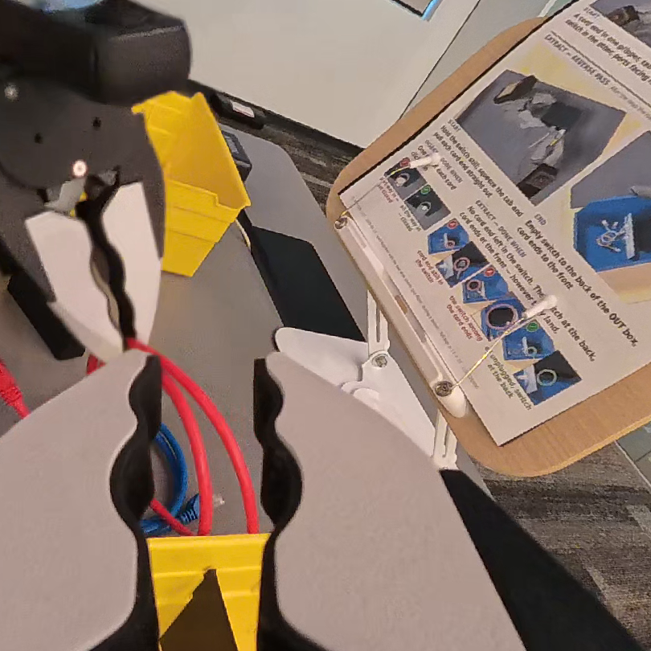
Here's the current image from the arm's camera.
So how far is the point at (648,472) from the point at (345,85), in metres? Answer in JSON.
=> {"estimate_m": 2.376}
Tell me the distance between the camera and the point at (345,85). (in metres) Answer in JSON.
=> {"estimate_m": 3.670}
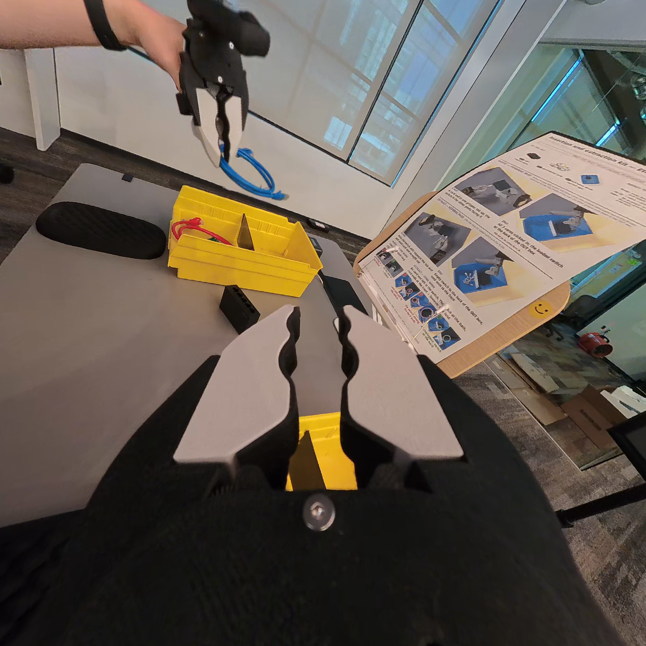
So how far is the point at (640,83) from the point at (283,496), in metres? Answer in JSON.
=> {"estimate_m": 4.917}
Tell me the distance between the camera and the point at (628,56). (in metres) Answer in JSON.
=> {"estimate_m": 2.503}
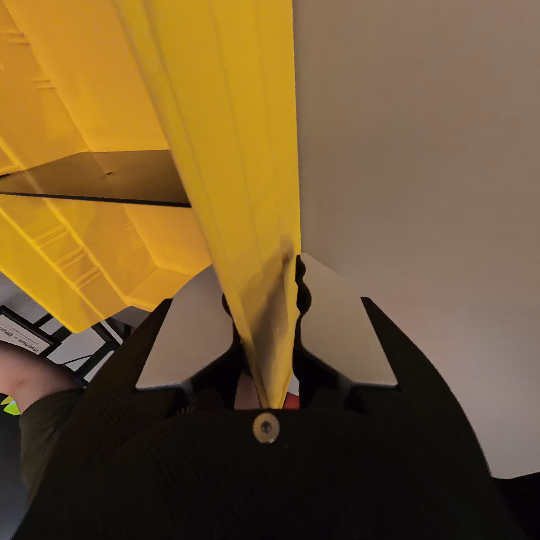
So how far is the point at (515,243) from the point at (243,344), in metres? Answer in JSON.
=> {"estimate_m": 0.145}
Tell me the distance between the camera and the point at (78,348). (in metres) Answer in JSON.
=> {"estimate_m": 1.896}
